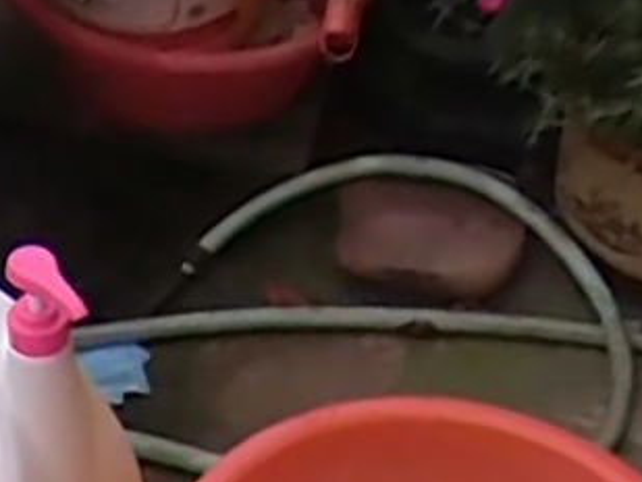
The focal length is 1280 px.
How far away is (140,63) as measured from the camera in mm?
1174

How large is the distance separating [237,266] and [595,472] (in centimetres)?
44.8

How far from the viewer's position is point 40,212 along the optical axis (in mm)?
1118

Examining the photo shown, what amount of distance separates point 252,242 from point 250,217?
0.084 feet

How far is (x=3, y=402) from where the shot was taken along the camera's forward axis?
2.458 ft

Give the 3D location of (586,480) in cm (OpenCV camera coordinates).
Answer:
(17.9, 16.2, 87.0)

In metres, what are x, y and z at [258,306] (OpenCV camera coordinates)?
(-0.055, 0.058, 1.139)

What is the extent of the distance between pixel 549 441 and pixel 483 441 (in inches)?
1.78

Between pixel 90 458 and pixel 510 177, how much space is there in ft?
1.949

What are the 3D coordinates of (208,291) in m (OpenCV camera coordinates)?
(-0.103, 0.047, 1.176)

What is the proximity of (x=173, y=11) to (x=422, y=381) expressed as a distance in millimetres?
409

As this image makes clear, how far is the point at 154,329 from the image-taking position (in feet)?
3.675

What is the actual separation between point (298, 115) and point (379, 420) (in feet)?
1.474

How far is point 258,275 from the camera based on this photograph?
3.989 ft

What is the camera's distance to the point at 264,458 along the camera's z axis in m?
0.858

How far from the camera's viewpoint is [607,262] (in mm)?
1126

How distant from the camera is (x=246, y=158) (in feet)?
4.255

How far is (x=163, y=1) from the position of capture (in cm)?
118.5
